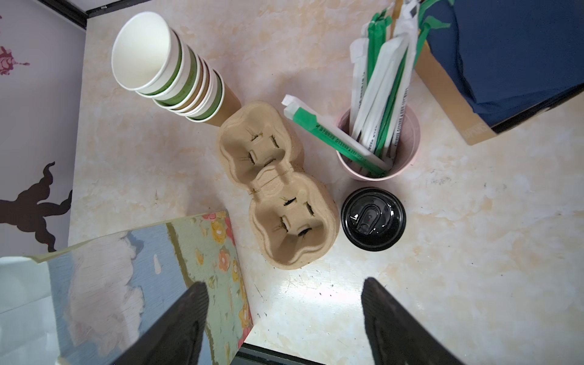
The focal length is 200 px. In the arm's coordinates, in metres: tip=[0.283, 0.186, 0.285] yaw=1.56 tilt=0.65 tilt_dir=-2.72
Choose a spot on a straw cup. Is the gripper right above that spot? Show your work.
Straw cup: at (408, 142)
Where the gripper would land: (323, 232)
Gap right in the image ≈ 0.109 m
Gap up in the image ≈ 0.106 m
Image right, in the arm's axes = (cos(yaw), sin(yaw)) = (cos(1.56), sin(1.56)) = (0.011, 1.000)
Image up, in the arm's axes = (-sin(yaw), cos(yaw)) = (-1.000, 0.011)
Move = gap right × image right + gap up × image up = 0.109 × (0.011, 1.000) + 0.106 × (-1.000, 0.011) = (-0.105, 0.110) m
Goal = tip + move = (0.283, 0.186) + (-0.105, 0.110) = (0.178, 0.296) m
Distance to move = √((-0.105)² + 0.110²) = 0.152 m
Lined up (within 0.02 m)? 0.152 ≥ 0.02, so no
